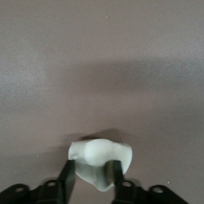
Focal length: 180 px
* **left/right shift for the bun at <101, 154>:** Right by 0.8 cm.
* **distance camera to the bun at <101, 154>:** 15.6 cm.
